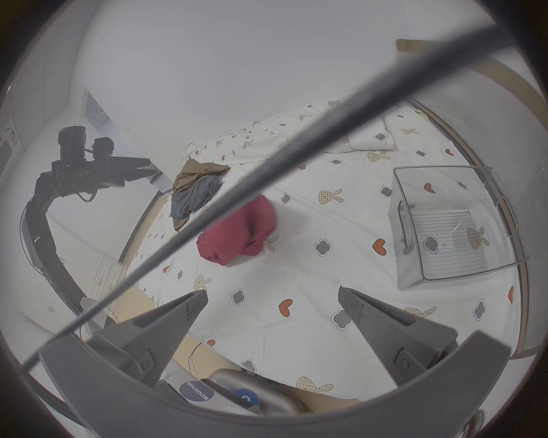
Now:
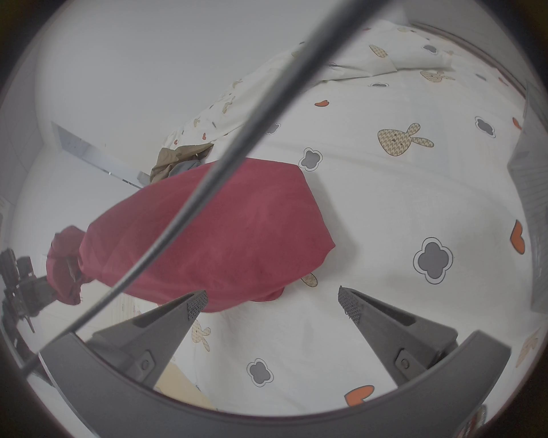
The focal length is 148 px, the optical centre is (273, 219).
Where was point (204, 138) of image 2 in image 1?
[222, 159]
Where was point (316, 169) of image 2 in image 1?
[286, 204]
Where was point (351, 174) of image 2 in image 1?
[300, 209]
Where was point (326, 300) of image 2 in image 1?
[276, 258]
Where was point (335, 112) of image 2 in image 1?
[306, 175]
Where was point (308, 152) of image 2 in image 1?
[285, 195]
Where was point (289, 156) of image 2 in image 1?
[276, 195]
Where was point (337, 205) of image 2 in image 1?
[290, 221]
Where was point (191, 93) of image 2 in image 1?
[220, 118]
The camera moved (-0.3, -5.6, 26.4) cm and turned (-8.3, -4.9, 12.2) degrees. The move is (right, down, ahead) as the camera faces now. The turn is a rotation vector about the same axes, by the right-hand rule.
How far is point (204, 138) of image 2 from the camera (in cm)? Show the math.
In image 1: (222, 159)
Lens distortion: too large to triangulate
Estimated depth ≈ 72.7 cm
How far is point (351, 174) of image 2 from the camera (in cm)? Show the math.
In image 1: (300, 209)
Lens distortion: too large to triangulate
Estimated depth ≈ 19.6 cm
